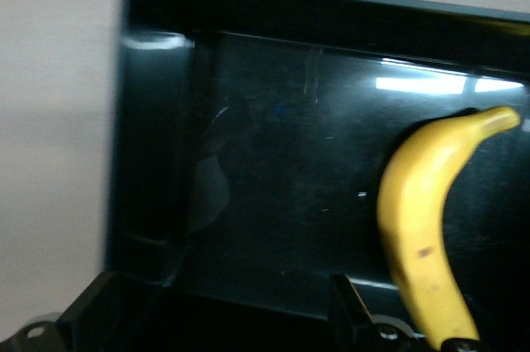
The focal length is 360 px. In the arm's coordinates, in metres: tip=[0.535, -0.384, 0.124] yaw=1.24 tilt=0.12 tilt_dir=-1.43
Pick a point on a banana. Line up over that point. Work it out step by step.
Banana: pixel (420, 172)
Going straight down, the gripper lands at: (250, 213)
Gap right in the image ≈ 0.117 m
Gap up in the image ≈ 0.041 m
Image right, in the arm's axes = (cos(yaw), sin(yaw)) = (cos(1.24), sin(1.24)) = (0.325, 0.946)
Image up, in the arm's axes = (-sin(yaw), cos(yaw)) = (-0.946, 0.325)
Move = gap right · image right + gap up · image up = 0.117 · (0.325, 0.946) + 0.041 · (-0.946, 0.325) = (-0.001, 0.124) m
Goal = tip + move = (0.535, -0.384) + (-0.001, 0.124) = (0.534, -0.260) m
Distance to move = √((-0.001)² + 0.124²) = 0.124 m
Lined up to begin with (within 0.02 m)? 0.124 ≥ 0.02, so no
